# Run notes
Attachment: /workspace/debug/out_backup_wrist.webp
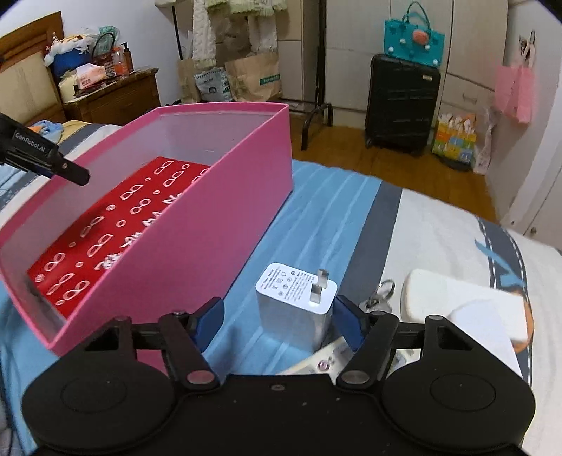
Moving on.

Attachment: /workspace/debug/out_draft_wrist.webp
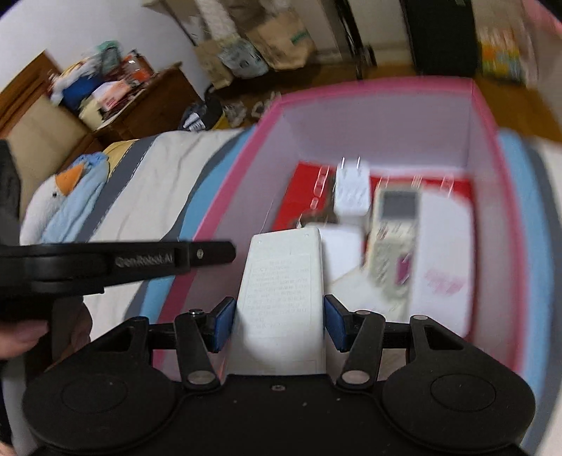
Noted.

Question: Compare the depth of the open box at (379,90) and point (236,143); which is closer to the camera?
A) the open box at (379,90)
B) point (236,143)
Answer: A)

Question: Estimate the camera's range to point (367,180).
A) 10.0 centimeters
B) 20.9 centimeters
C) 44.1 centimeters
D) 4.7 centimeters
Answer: B)

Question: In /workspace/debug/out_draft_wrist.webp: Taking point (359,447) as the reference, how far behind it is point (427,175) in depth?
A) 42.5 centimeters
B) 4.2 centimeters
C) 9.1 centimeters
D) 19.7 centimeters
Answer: D)

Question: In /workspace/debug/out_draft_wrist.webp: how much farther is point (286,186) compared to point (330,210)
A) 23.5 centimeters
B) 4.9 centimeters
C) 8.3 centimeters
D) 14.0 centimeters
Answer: B)

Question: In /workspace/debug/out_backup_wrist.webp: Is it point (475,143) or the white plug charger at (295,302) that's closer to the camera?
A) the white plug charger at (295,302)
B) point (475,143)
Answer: A)

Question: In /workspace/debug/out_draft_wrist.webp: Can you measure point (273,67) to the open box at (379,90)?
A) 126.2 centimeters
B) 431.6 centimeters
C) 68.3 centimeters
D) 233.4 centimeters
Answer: A)

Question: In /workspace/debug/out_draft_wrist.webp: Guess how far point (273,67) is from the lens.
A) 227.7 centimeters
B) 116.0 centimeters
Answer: B)

